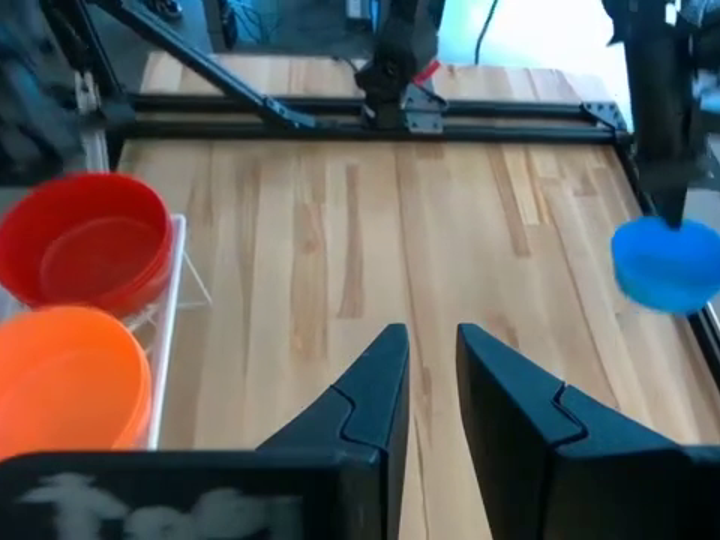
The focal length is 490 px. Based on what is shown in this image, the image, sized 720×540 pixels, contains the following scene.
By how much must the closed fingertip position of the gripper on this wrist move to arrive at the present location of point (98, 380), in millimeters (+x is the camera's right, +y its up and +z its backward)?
(-195, -56, -235)

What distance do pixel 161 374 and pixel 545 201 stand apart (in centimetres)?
53.8

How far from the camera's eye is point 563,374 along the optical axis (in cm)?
54.2

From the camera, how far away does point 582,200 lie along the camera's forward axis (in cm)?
67.9

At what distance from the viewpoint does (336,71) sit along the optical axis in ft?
2.588

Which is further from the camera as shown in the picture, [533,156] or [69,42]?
[533,156]

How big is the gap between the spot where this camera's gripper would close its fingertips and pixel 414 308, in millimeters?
474

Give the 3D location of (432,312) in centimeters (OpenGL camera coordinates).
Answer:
(8.7, -5.0, -57.8)

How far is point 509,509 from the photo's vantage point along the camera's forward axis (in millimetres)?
77

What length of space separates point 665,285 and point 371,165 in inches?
15.85

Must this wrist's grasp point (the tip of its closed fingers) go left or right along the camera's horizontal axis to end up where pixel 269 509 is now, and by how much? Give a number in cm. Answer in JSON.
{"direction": "left", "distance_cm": 2.5}

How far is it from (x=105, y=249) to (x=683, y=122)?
0.529 meters

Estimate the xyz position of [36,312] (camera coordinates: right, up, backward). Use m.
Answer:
(-0.218, -0.029, -0.346)

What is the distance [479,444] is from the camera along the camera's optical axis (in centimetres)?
9.0

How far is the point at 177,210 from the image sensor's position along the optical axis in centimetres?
63.8

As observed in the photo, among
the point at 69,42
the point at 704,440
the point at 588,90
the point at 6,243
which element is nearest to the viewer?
the point at 6,243

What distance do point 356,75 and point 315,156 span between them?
0.405 ft

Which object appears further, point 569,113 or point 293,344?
point 569,113

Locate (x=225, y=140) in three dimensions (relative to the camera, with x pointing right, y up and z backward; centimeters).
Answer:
(-18.8, 18.4, -70.7)

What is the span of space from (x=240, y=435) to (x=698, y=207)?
2.057 meters

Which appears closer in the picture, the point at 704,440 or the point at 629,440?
the point at 629,440

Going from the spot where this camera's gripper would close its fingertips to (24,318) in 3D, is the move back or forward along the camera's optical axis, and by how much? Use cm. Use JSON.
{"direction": "forward", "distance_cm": 23.6}

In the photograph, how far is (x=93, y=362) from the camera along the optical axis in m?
0.350

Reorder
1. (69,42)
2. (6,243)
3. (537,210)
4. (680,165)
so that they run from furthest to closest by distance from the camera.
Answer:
1. (537,210)
2. (69,42)
3. (680,165)
4. (6,243)

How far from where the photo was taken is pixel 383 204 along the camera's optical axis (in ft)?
2.163

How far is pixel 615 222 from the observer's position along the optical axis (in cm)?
66.2

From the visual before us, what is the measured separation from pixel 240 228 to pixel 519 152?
42.2cm
